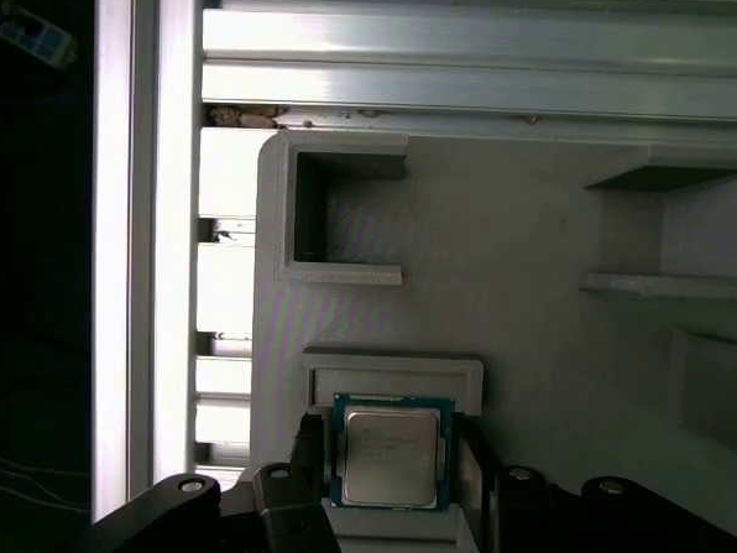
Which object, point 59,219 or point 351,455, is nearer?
point 351,455

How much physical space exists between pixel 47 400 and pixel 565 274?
3.895 feet

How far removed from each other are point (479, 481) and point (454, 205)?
0.086 meters

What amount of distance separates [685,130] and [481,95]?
0.236 ft

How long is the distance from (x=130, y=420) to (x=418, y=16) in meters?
0.174

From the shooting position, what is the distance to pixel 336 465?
0.503 feet

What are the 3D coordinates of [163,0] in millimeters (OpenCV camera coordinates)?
(-71, -96, 169)

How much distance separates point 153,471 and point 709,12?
0.826 feet

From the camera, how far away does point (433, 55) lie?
16.8cm

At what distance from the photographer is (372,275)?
129 mm

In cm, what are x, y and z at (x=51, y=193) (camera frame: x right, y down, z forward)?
(-65.7, -17.2, 100.7)

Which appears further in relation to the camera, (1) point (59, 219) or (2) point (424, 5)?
(1) point (59, 219)

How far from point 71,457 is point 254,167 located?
3.765 ft

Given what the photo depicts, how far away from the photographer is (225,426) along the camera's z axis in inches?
6.86

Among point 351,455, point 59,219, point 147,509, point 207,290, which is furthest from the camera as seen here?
point 59,219

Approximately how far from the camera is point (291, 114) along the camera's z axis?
173 mm

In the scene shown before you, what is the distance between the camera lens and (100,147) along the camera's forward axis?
0.556ft

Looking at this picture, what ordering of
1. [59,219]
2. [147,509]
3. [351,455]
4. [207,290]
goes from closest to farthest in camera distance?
[147,509], [351,455], [207,290], [59,219]

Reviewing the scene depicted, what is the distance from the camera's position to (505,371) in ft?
0.537

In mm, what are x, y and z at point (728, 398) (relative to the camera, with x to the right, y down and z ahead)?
(104, 35, 140)

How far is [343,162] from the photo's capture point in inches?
5.52

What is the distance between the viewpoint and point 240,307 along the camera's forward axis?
17.3 cm
